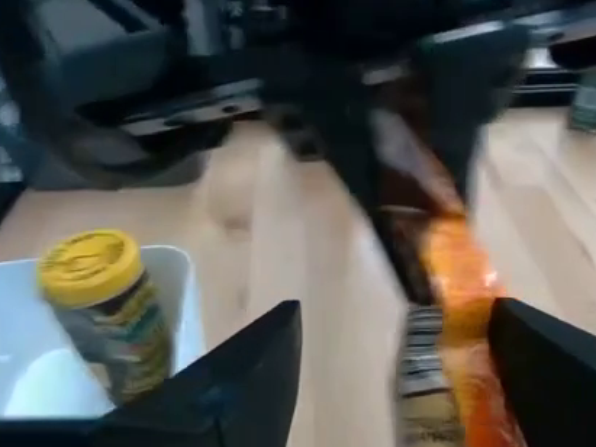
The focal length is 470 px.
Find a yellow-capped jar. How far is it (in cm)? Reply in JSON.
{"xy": [96, 286], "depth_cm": 22.9}
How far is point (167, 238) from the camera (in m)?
0.419
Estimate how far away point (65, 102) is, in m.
0.124
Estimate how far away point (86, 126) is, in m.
0.133
